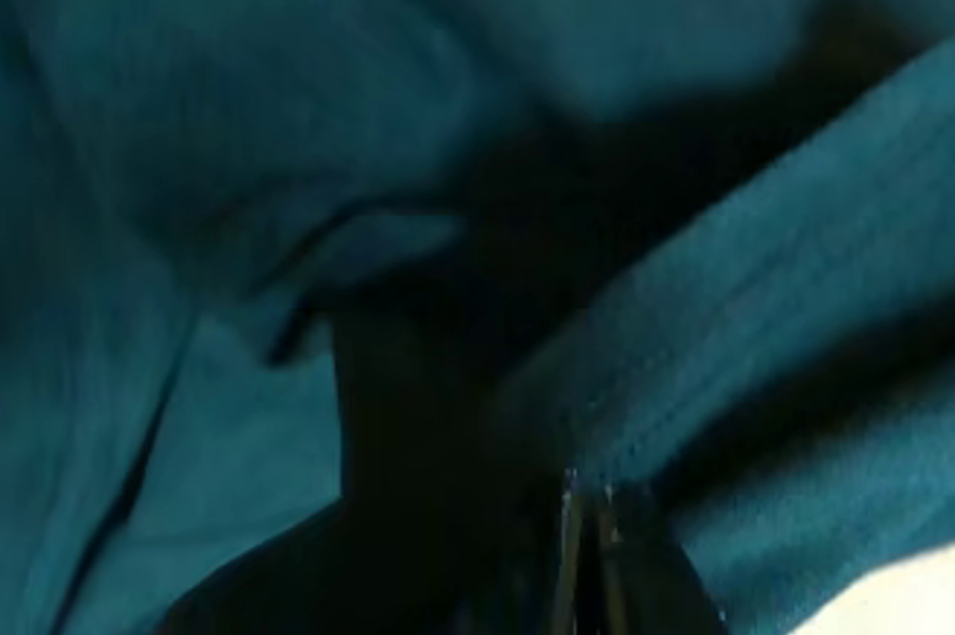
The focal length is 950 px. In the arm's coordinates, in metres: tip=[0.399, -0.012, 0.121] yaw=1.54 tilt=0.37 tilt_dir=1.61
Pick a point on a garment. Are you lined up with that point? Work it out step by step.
Garment: pixel (461, 179)
Where the gripper would land: (376, 117)
Error right in the picture ≈ 0.018 m
Error up in the picture ≈ -0.016 m
Picture right, in the arm's axes = (cos(yaw), sin(yaw)) = (cos(1.54), sin(1.54)) = (0.031, 1.000)
Picture up, in the arm's axes = (-sin(yaw), cos(yaw)) = (-1.000, 0.031)
Move = error right × picture right + error up × picture up = 0.018 × (0.031, 1.000) + (-0.016) × (-1.000, 0.031) = (0.017, 0.018) m
New position = tip + move = (0.399, -0.012) + (0.017, 0.018) = (0.416, 0.006) m
Length of the move = √(0.017² + 0.018²) = 0.025 m
Lined up (within 0.02 m)? 0.025 ≥ 0.02, so no
